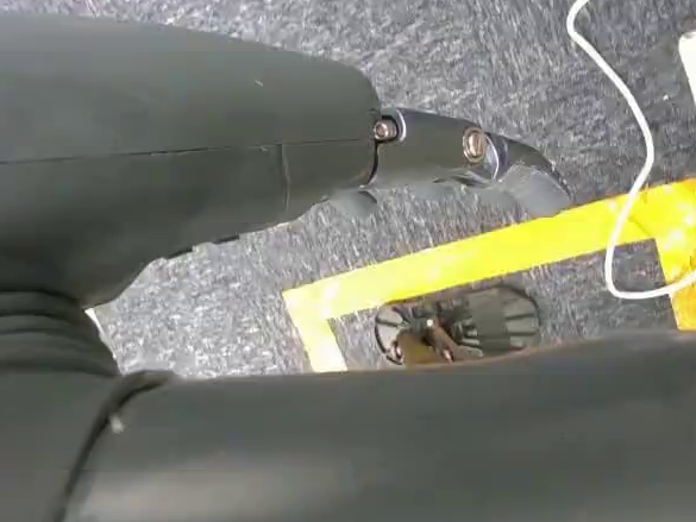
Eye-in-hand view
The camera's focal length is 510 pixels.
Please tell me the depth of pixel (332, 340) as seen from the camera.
~74.4 centimeters
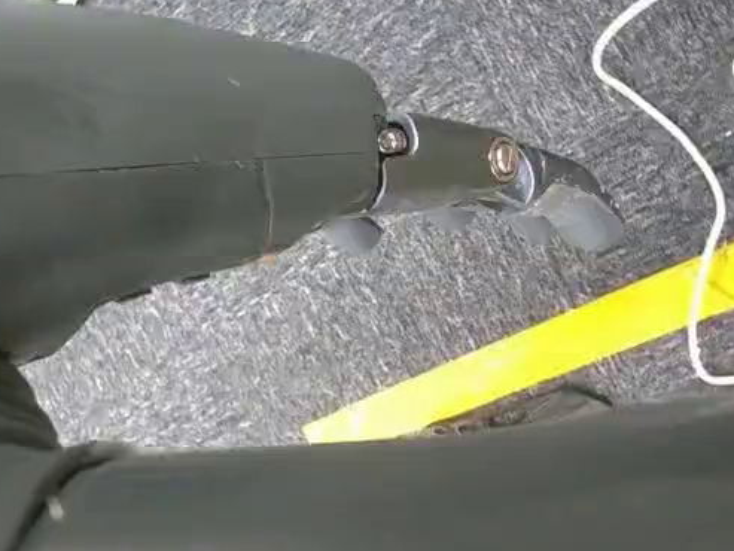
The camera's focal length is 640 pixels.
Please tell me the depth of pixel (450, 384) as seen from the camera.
~67.2 centimeters
